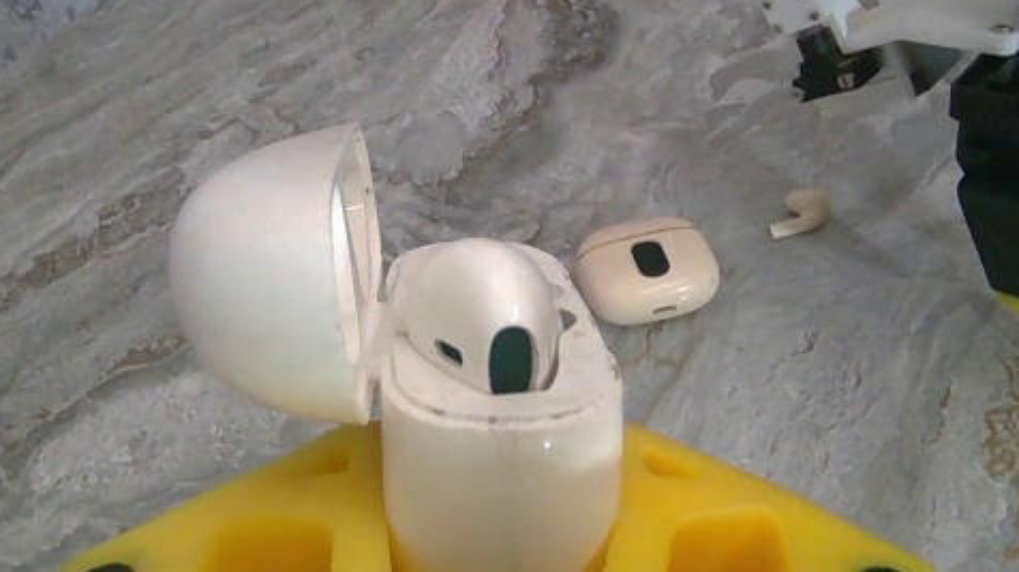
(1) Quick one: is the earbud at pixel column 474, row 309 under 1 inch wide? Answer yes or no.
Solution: Yes.
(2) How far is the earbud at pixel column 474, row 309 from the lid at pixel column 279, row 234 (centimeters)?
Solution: It's about 1.7 centimeters.
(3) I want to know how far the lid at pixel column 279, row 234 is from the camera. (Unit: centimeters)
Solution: About 6.7 centimeters from the camera.
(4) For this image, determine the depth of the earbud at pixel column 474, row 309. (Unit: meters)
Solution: The earbud at pixel column 474, row 309 sits about 0.066 meters away.
